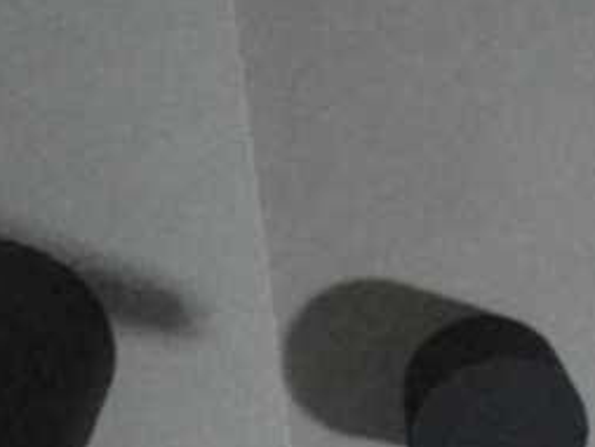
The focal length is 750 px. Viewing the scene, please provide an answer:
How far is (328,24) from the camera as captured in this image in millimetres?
169

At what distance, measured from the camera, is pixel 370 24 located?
16.8cm

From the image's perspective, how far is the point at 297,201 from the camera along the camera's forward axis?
0.588 ft

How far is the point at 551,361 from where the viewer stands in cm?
16.2

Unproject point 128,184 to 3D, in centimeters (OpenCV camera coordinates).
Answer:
(-3.8, -0.8, 18.0)

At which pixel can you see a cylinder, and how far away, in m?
(492, 415), 0.160 m

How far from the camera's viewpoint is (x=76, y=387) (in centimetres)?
15.4

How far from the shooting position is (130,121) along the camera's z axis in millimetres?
176

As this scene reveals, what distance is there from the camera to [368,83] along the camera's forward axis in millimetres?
171

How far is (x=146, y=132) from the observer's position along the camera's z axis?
0.18 meters
